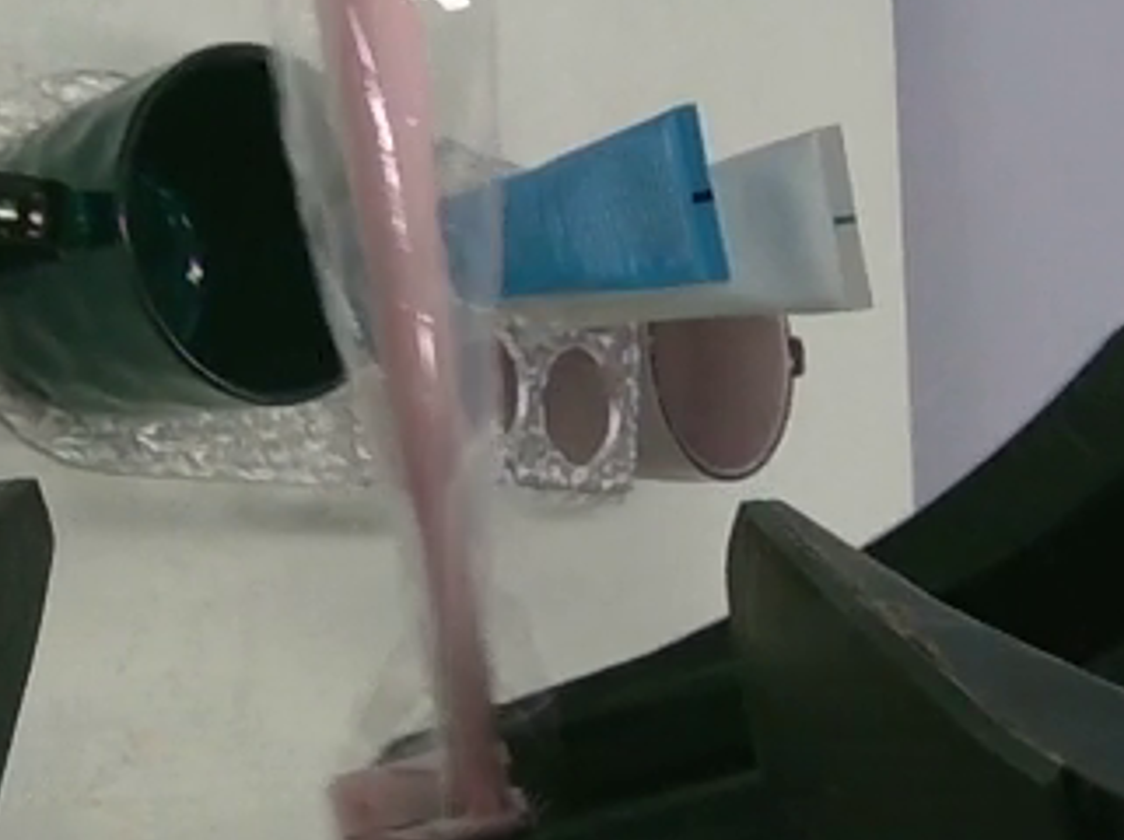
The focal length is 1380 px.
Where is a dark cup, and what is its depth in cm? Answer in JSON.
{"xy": [134, 278], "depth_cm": 30.2}
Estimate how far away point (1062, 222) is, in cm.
76.9
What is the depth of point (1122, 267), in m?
0.75
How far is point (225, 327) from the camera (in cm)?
39.4
